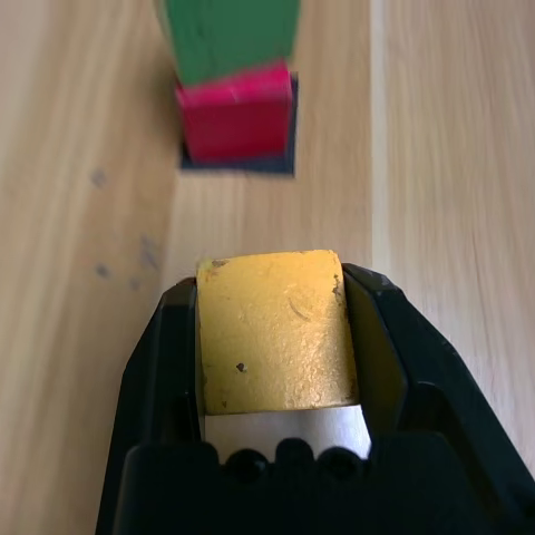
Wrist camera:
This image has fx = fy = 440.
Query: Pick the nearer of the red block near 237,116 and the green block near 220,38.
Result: green block
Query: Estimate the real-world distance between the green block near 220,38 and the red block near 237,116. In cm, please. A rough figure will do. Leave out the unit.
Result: 3
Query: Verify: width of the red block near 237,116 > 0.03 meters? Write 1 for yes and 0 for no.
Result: 1
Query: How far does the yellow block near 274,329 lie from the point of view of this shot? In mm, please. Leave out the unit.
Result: 117
